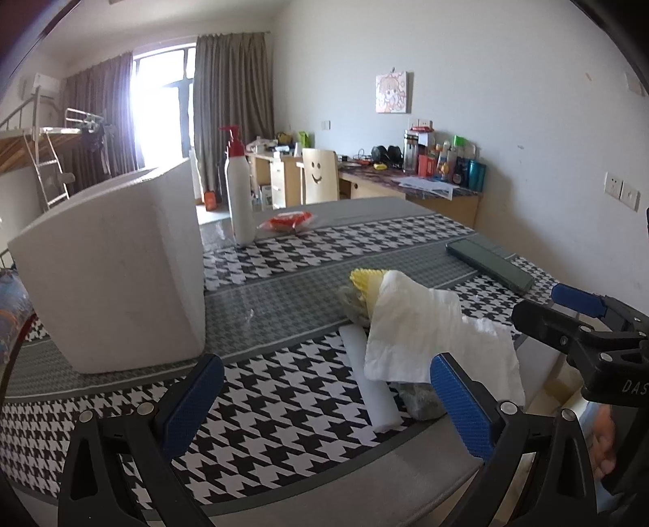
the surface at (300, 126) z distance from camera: 2440 millimetres
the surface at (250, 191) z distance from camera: 360 millimetres
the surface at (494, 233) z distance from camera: 1010 millimetres
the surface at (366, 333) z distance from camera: 234 millimetres
